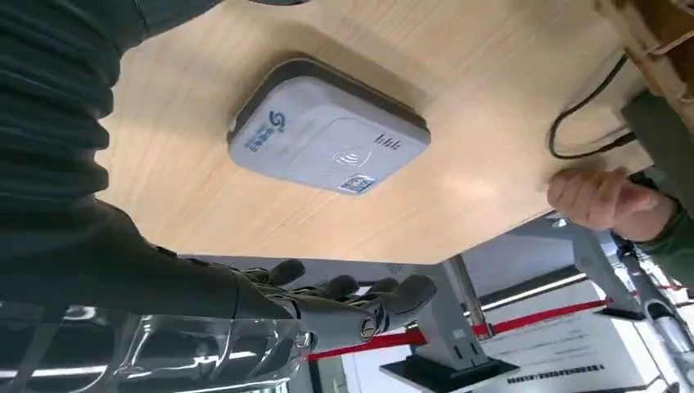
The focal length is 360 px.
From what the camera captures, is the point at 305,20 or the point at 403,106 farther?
the point at 403,106

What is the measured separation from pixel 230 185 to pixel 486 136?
0.224 meters

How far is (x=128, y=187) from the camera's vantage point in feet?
0.841

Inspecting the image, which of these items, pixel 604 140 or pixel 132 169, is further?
pixel 604 140

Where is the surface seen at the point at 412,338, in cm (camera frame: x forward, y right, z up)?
(150.3, 27.4, -59.4)

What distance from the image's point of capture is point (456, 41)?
215 mm

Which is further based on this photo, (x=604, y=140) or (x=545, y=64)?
(x=604, y=140)

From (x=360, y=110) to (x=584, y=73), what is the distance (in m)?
0.183

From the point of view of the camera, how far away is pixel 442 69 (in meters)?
0.233

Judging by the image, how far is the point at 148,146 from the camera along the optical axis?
0.737ft

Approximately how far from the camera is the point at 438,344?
55.02 inches

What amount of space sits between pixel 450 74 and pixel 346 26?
8.6 centimetres

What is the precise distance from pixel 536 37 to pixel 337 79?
13.3cm

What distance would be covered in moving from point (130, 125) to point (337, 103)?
0.122 meters

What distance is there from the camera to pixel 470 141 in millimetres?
315

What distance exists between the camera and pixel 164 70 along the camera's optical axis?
0.180 metres

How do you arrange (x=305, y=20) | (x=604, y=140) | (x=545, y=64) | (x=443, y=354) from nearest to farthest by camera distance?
(x=305, y=20) → (x=545, y=64) → (x=604, y=140) → (x=443, y=354)

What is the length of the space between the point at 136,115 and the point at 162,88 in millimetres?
26

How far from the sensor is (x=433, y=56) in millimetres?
222

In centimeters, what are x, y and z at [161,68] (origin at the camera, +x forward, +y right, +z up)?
(17.9, -9.5, 6.7)

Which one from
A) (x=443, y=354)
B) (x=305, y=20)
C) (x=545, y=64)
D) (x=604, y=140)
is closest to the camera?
(x=305, y=20)

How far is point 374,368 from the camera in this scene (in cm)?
372.3

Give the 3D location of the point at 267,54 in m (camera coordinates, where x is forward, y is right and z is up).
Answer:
(0.189, -0.043, 0.077)
